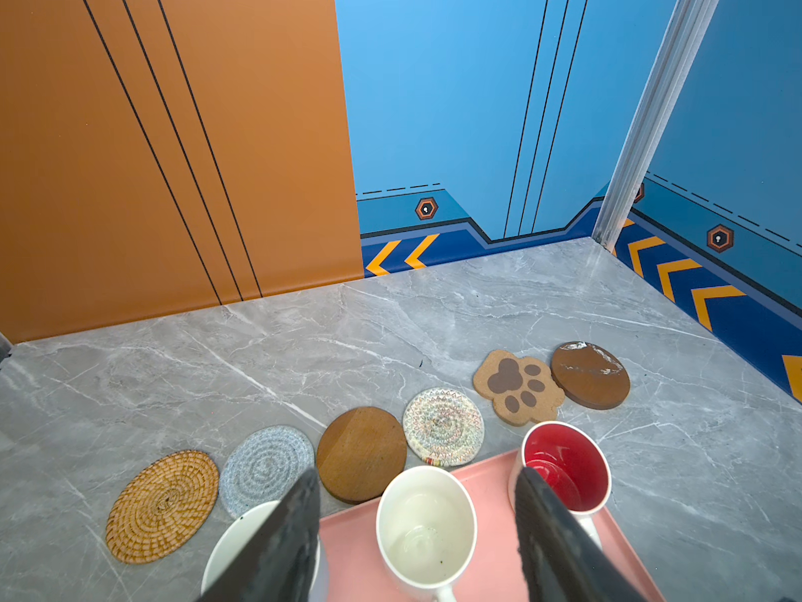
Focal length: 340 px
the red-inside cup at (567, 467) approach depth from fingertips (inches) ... 7.7
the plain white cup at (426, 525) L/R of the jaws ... right
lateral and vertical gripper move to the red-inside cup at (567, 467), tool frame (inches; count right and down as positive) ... +6.7, +9.6
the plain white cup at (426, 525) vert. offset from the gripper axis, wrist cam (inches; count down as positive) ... +10.3
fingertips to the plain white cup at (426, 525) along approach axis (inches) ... 5.8
